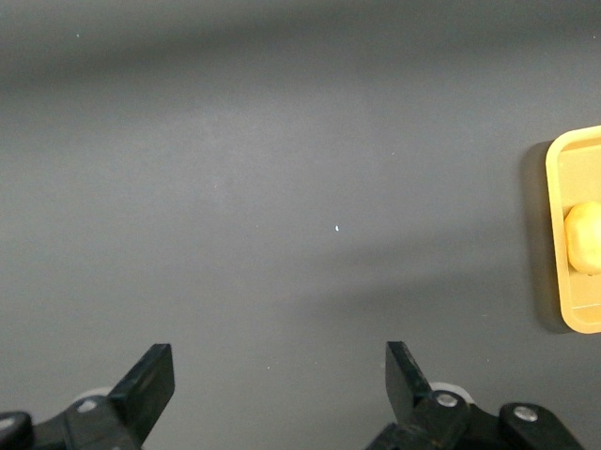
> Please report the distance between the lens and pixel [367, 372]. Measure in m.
Depth: 0.508 m.
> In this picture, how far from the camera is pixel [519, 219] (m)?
I'd estimate 0.483 m.
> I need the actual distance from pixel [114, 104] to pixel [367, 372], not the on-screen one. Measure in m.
About 0.499 m, straight-line.
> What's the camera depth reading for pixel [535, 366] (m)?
Close to 0.503 m.
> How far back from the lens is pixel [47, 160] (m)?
I'd estimate 0.483 m.
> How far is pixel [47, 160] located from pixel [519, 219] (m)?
It's about 0.637 m.
